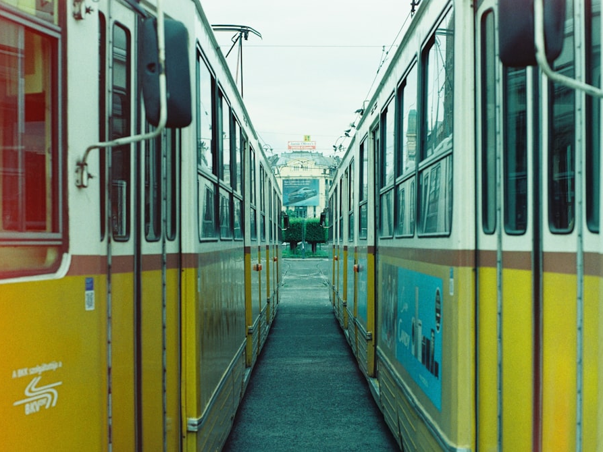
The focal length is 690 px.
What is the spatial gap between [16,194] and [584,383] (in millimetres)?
2016

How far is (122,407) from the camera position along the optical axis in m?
2.88

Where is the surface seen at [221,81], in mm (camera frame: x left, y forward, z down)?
(603, 5161, -1087)

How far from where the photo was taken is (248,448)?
5440mm

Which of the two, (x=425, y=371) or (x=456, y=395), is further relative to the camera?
(x=425, y=371)

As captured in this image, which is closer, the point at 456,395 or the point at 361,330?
the point at 456,395

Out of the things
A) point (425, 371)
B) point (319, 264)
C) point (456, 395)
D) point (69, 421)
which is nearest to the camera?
point (69, 421)

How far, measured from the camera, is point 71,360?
2432mm

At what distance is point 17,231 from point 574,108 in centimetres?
198

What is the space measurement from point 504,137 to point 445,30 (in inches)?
35.1

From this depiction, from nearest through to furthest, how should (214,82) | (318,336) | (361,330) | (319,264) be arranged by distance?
(214,82) → (361,330) → (318,336) → (319,264)

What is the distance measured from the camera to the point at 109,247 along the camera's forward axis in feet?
9.13

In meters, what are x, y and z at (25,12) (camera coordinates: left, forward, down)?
(0.90, 2.25, -0.70)

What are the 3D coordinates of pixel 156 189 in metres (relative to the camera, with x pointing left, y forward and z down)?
(0.71, 3.39, -0.18)

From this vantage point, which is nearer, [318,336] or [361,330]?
[361,330]

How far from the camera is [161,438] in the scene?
340 cm

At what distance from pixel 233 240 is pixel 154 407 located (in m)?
2.65

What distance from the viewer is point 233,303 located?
581cm

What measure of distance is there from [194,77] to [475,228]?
5.98ft

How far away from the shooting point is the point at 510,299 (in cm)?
289

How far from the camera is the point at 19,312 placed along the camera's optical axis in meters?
2.15

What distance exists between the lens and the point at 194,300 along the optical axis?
381cm

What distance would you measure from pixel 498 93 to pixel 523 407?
4.40 feet
